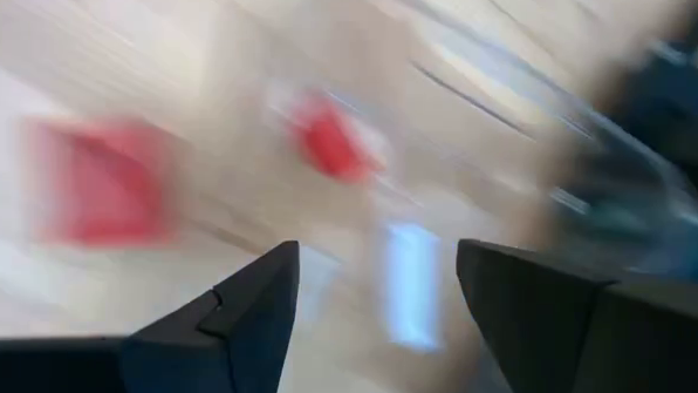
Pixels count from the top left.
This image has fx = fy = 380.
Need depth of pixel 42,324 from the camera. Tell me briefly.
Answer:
About 7.8 inches from the camera.
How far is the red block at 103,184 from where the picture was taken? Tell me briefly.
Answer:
Its depth is about 6.7 inches.
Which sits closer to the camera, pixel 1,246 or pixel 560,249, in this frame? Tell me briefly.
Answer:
Pixel 1,246 is in front.
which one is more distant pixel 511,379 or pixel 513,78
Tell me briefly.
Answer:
Probably pixel 513,78.
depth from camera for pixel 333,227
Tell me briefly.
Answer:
The camera is 8.8 inches from pixel 333,227.
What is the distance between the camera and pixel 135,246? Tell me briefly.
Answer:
It's about 7.9 inches away.
